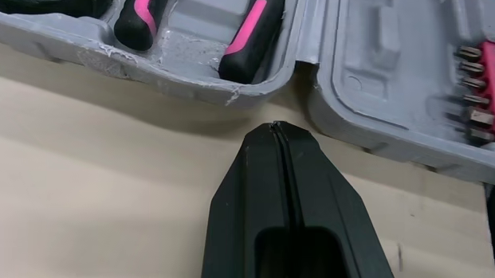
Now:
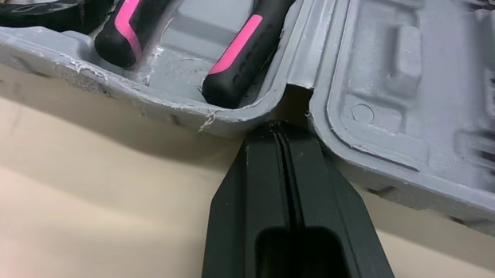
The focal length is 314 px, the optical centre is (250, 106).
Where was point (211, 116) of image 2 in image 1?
[236, 91]
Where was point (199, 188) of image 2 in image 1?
[222, 155]
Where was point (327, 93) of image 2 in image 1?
[331, 67]
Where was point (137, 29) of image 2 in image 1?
[154, 14]
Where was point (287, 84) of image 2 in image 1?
[296, 61]
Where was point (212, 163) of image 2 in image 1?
[229, 134]
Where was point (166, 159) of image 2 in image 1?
[189, 133]
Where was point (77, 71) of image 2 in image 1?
[108, 55]
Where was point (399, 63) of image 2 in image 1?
[382, 40]
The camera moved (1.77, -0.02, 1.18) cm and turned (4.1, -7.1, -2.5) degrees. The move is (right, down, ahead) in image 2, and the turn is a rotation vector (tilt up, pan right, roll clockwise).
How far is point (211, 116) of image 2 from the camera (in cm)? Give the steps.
Match in image 1: (236, 91)
Lens distortion: small
Without the rotation = (236, 91) rotated by (-4.1, 7.1, 2.5) degrees = (275, 114)
Parallax in x = 275 - 211 = 64 px
Pixels from centre = 275 - 250 = 25 px
Depth = (focal length · move right - pixels from centre · move ahead) / parallax = (314 · 1.77 - 25 · 1.18) / 64 = (555.78 - 29.5) / 64 = 526.28 / 64 = 8.2 cm
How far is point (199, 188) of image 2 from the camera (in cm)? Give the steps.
Match in image 1: (222, 155)
Lens distortion: small
Without the rotation = (222, 155) rotated by (-4.1, 7.1, 2.5) degrees = (258, 178)
Parallax in x = 258 - 199 = 59 px
Pixels from centre = 258 - 250 = 8 px
Depth = (focal length · move right - pixels from centre · move ahead) / parallax = (314 · 1.77 - 8 · 1.18) / 59 = (555.78 - 9.44) / 59 = 546.34 / 59 = 9.3 cm
